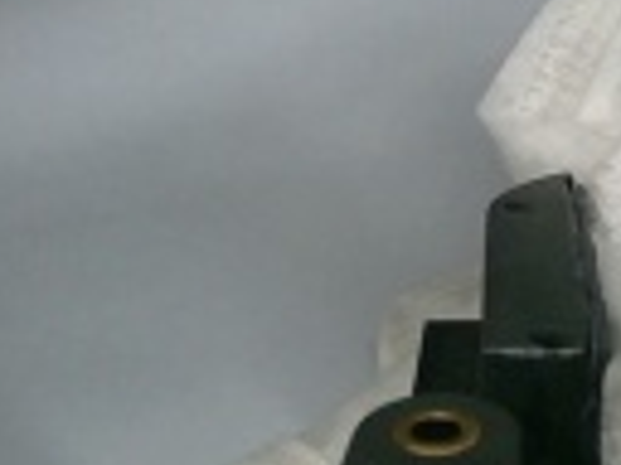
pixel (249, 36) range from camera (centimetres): 26.8
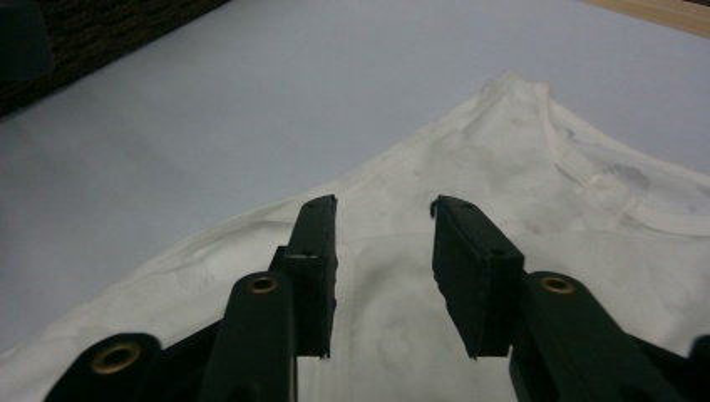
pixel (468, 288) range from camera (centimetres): 7.8
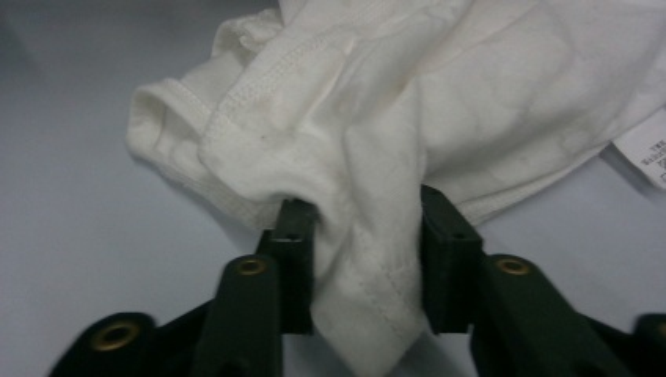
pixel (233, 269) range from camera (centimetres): 6.9
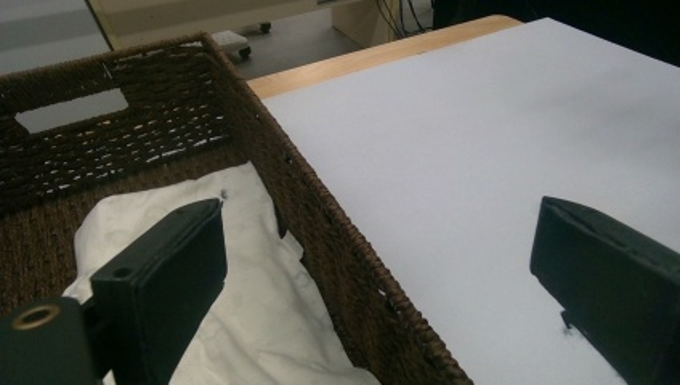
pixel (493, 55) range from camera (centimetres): 52.5
